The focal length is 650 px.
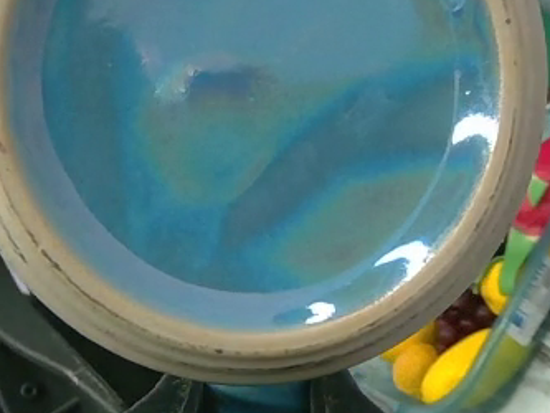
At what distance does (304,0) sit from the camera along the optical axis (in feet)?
0.326

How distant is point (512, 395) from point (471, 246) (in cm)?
60.4

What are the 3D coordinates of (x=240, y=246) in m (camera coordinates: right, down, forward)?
(-0.005, 0.006, 0.100)

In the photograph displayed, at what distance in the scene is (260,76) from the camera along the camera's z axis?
10.0 centimetres

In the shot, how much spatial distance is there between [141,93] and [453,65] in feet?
0.155

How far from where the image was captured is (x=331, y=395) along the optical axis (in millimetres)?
98

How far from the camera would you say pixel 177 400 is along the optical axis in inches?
3.97

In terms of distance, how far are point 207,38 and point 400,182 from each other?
0.036m

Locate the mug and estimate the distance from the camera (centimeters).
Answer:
(255,98), 10.0 centimeters

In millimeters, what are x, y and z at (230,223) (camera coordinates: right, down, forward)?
(-7, 3, 100)

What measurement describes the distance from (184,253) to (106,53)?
32 millimetres

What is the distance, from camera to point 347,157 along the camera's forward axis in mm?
100

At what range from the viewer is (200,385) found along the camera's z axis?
0.106 metres

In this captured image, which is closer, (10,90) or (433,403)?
(10,90)

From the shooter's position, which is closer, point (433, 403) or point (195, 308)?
point (195, 308)

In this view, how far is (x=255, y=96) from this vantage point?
10.0 cm

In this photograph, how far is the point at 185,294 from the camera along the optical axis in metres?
0.098
